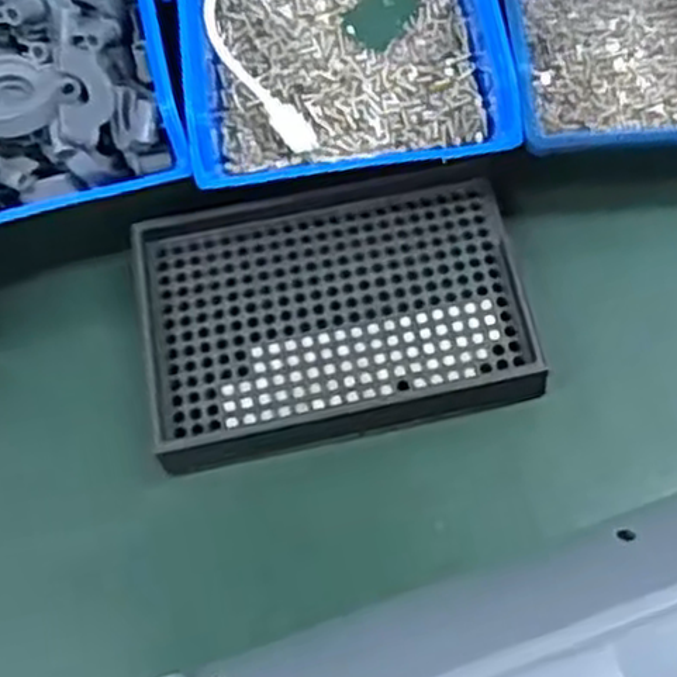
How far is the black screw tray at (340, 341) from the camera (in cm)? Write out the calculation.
Edge pixels: (146, 355), (520, 278)
Real size ~ 14.0 cm
Size in the image = sqrt((520 - 146)**2 + (355 - 278)**2) = 382 px
Focal length ~ 980 px
Distance = focal length * real size / size in the image = 980 * 14.0 / 382 = 35.9 cm
